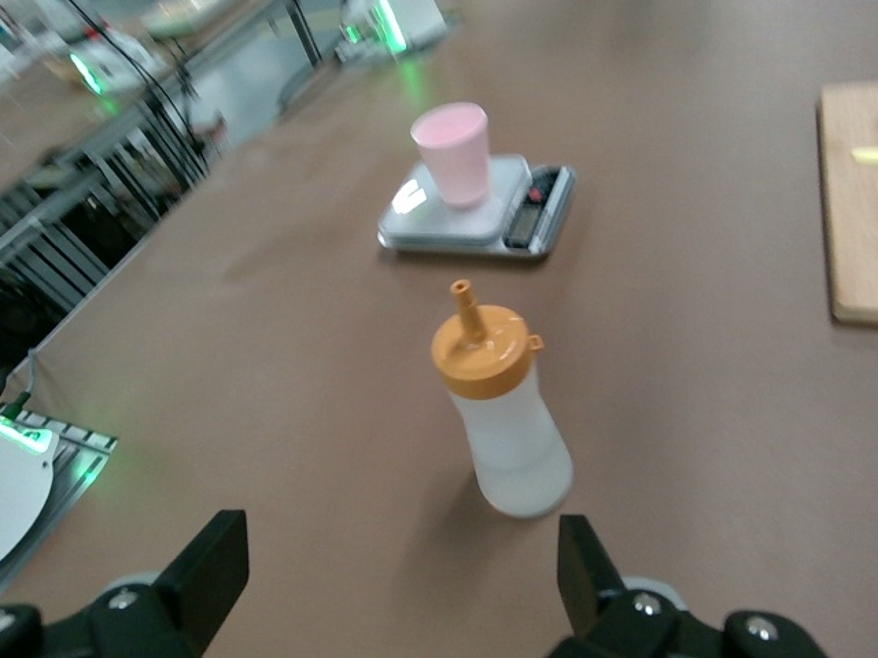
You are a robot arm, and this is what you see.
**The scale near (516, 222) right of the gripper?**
yes

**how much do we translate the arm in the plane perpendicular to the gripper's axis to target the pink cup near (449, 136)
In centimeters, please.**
2.1 right, then 21.2 up

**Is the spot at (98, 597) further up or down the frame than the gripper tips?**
down

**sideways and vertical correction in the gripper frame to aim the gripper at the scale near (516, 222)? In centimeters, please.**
9.4 right, then 12.8 up

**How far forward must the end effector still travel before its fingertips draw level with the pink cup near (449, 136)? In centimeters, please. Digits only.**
39.6

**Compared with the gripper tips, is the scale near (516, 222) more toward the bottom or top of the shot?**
top

